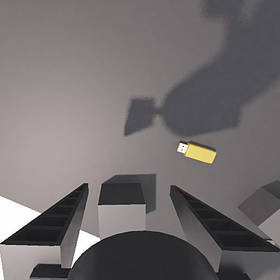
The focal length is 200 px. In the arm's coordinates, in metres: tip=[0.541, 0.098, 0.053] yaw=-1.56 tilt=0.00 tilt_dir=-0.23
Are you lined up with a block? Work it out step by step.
Block: at (271, 216)
Where the gripper would land: (125, 153)
Offset right in the picture ≈ 0.182 m
Offset up in the picture ≈ -0.063 m
Picture right, in the arm's axes = (cos(yaw), sin(yaw)) = (cos(-1.56), sin(-1.56)) = (0.011, -1.000)
Picture up, in the arm's axes = (-sin(yaw), cos(yaw)) = (1.000, 0.011)
Move = offset right × picture right + offset up × picture up = 0.182 × (0.011, -1.000) + (-0.063) × (1.000, 0.011) = (-0.061, -0.183) m
Target = tip + move = (0.541, 0.098) + (-0.061, -0.183) = (0.480, -0.085) m
Length of the move = √((-0.061)² + (-0.183)²) = 0.193 m
Lined up (within 0.02 m)? 0.193 ≥ 0.02, so no
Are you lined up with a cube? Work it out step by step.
Cube: at (120, 209)
Where the gripper would land: (125, 153)
Offset right in the picture ≈ -0.006 m
Offset up in the picture ≈ -0.050 m
Picture right, in the arm's axes = (cos(yaw), sin(yaw)) = (cos(-1.56), sin(-1.56)) = (0.011, -1.000)
Picture up, in the arm's axes = (-sin(yaw), cos(yaw)) = (1.000, 0.011)
Move = offset right × picture right + offset up × picture up = -0.006 × (0.011, -1.000) + (-0.050) × (1.000, 0.011) = (-0.050, 0.005) m
Target = tip + move = (0.541, 0.098) + (-0.050, 0.005) = (0.491, 0.103) m
Length of the move = √((-0.050)² + 0.005²) = 0.050 m
Lined up (within 0.02 m)? 0.050 ≥ 0.02, so no
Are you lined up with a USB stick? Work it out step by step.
USB stick: at (196, 152)
Where the gripper would land: (125, 153)
Offset right in the picture ≈ 0.095 m
Offset up in the picture ≈ 0.007 m
Picture right, in the arm's axes = (cos(yaw), sin(yaw)) = (cos(-1.56), sin(-1.56)) = (0.011, -1.000)
Picture up, in the arm's axes = (-sin(yaw), cos(yaw)) = (1.000, 0.011)
Move = offset right × picture right + offset up × picture up = 0.095 × (0.011, -1.000) + 0.007 × (1.000, 0.011) = (0.008, -0.095) m
Target = tip + move = (0.541, 0.098) + (0.008, -0.095) = (0.549, 0.003) m
Length of the move = √(0.008² + (-0.095)²) = 0.095 m
Lined up (within 0.02 m)? 0.095 ≥ 0.02, so no
